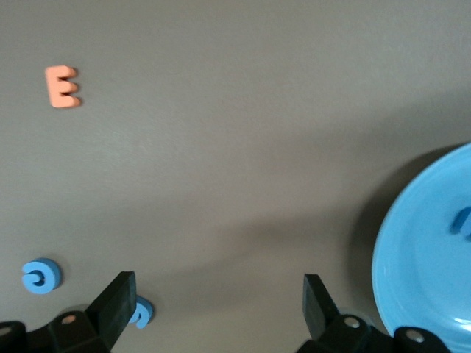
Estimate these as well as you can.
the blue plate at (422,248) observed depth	0.224 metres
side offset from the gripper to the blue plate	right: 0.157 metres
